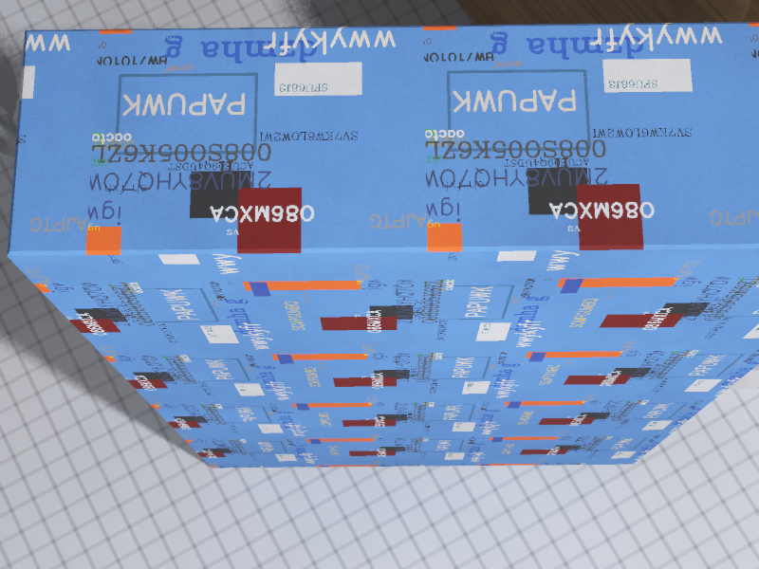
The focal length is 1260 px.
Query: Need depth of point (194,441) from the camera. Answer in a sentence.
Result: Its depth is about 19.2 inches.
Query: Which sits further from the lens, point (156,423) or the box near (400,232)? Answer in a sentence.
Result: Point (156,423) is more distant.
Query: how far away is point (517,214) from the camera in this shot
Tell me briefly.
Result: Roughly 10.3 inches from the viewpoint.
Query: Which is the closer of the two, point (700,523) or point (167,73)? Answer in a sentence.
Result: Point (167,73) is closer to the camera.
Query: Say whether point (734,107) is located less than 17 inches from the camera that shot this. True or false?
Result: true
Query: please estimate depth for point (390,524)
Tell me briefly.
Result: Close to 21.6 inches.
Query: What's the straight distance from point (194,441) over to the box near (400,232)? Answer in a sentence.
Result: I'd say 9.8 inches.
